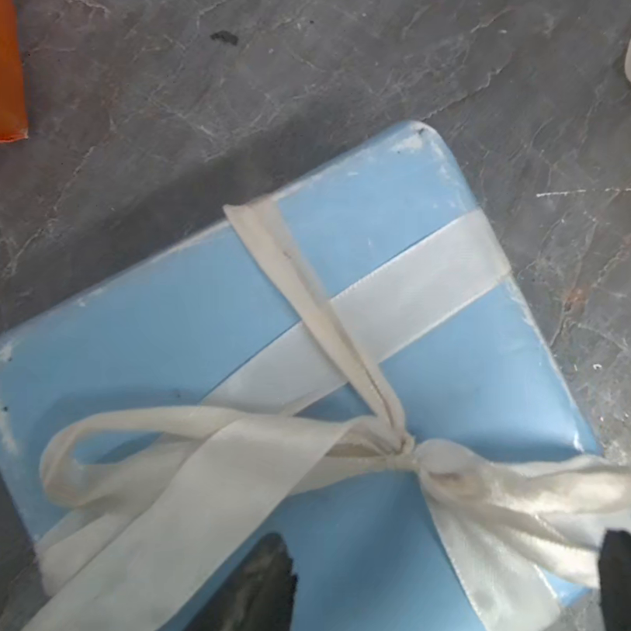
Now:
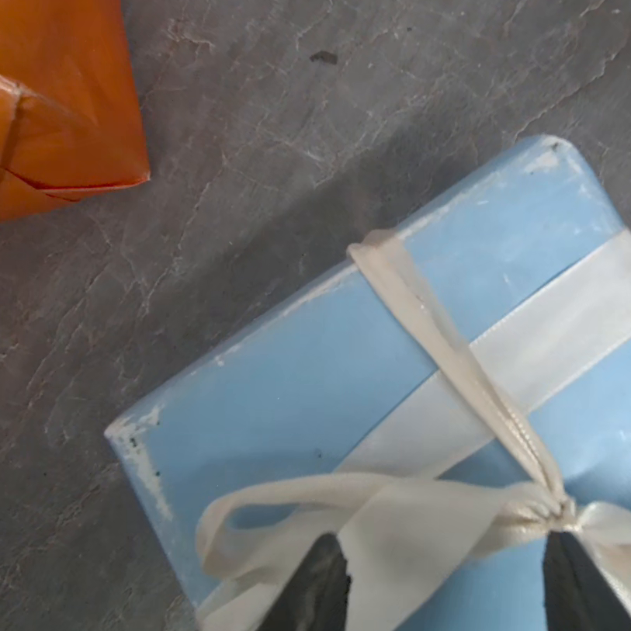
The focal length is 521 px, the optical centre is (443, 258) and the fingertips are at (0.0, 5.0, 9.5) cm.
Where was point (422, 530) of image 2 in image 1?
[265, 458]
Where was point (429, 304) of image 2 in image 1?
[295, 260]
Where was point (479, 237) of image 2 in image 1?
[347, 205]
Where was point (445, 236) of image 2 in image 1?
[316, 201]
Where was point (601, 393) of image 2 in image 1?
[446, 347]
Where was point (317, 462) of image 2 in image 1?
[175, 400]
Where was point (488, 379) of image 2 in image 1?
[345, 330]
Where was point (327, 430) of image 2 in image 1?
[187, 372]
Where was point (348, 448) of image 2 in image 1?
[207, 389]
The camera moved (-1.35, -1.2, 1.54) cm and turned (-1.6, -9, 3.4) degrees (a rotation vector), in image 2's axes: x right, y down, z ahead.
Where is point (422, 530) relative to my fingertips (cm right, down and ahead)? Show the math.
In image 1: (265, 458)
Lens distortion: small
Corrected for the turn = (265, 458) rotated by (1.6, 9, -3.4) degrees = (365, 442)
Shift in y = 442 − 530 = -88 px
Pixels from centre = 442 − 258 = 184 px
Depth = (focal length × move down − pixels from centre × move ahead) / shift = (521 × (-1.2) − 184 × 1.54) / (-88) = (-625.2 − 283.36) / (-88) = -908.56 / (-88) = 10.3 cm
Right of the camera ≈ -0.4 cm
Down from the camera ≈ 5.0 cm
From the fingertips = (right, down, depth) − fingertips = (-0.4, 5.0, 10.3) − (0.0, 5.0, 9.5) = (-0.4, 0.0, 0.8) cm
Between the fingers? maybe
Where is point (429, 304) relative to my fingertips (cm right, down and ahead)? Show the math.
In image 1: (295, 260)
Lens distortion: small
Corrected for the turn = (295, 260) rotated by (1.6, 9, -3.4) degrees = (380, 252)
Shift in y = 252 − 304 = -52 px
Pixels from centre = 252 − 258 = -6 px
Depth = (focal length × move down − pixels from centre × move ahead) / shift = (521 × (-1.2) − (-6) × 1.54) / (-52) = (-625.2 − (-9.24)) / (-52) = -615.96 / (-52) = 11.8 cm
Right of the camera = (x − centre x) × depth / focal length = (429 − 443) × 11.8 / 521 = -0.3 cm
Down from the camera = (y − centre y) × depth / focal length = (304 − 258) × 11.8 / 521 = 1.0 cm
From the fingertips = (right, down, depth) − fingertips = (-0.3, 1.0, 11.8) − (0.0, 5.0, 9.5) = (-0.3, -4.0, 2.3) cm
Between the fingers? no
